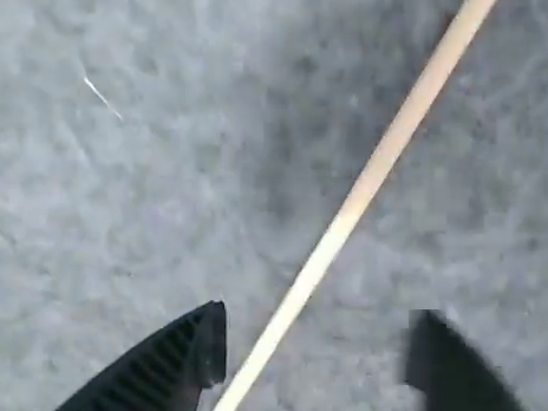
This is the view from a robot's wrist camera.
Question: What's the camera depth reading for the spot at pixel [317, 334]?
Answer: 15.7 cm.

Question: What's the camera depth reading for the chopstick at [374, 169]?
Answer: 13.9 cm.

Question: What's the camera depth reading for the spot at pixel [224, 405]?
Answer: 16.4 cm.

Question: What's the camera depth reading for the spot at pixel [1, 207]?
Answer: 14.5 cm.

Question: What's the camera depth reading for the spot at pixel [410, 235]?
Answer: 14.6 cm.

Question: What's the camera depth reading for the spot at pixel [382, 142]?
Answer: 13.7 cm.

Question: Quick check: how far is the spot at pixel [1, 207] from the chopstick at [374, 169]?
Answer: 10.1 cm.

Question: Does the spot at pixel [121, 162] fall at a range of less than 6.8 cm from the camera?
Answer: No.

